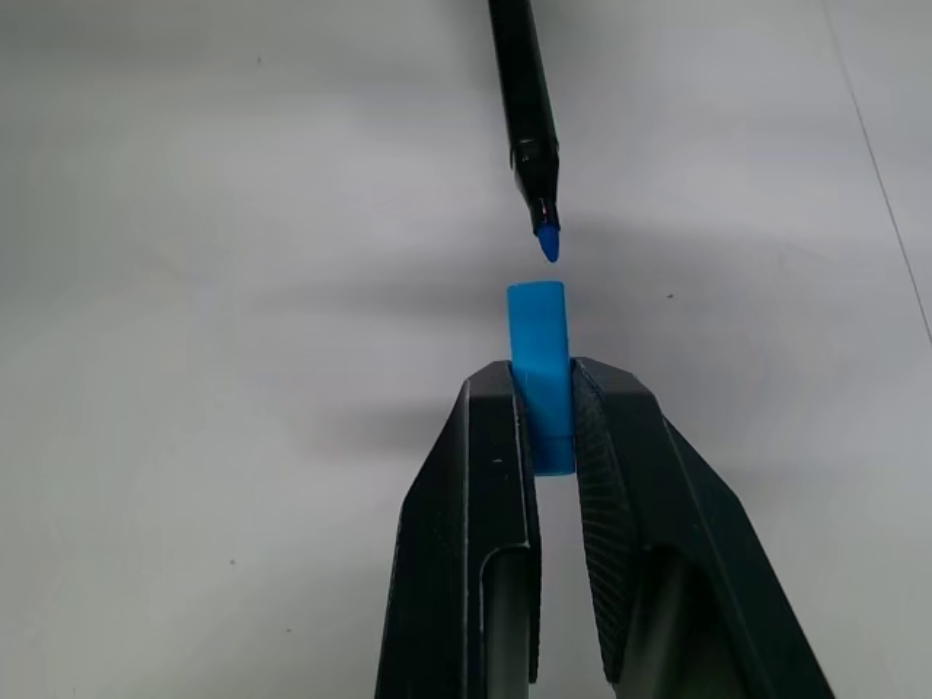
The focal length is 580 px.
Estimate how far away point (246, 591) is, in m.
0.145
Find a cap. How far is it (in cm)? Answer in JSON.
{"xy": [538, 351], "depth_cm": 9.5}
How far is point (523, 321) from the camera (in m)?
0.097
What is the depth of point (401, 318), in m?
0.181
